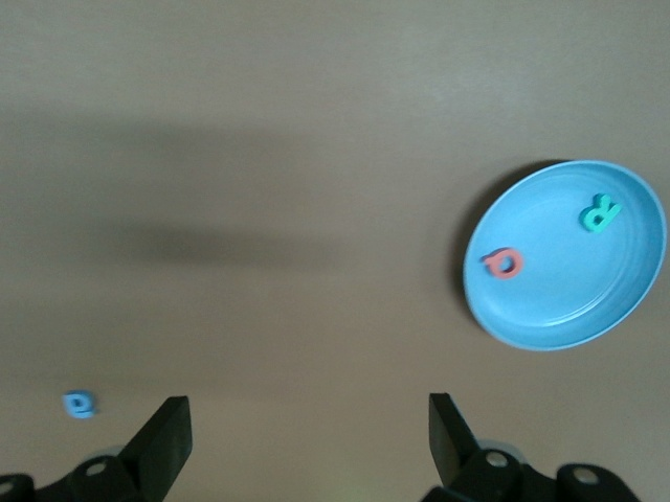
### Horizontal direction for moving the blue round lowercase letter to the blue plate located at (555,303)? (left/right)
right

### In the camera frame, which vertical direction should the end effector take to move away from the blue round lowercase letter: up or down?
up

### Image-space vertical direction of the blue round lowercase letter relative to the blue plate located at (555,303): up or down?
down

